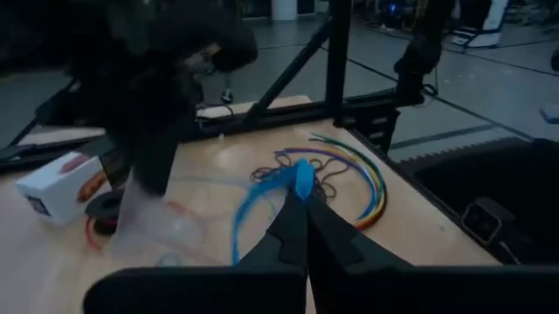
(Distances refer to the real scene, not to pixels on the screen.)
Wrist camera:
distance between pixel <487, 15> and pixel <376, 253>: 539.4 centimetres
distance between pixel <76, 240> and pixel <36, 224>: 8.8 centimetres
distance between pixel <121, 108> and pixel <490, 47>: 574.8 centimetres
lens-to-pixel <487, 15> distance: 404.5 centimetres
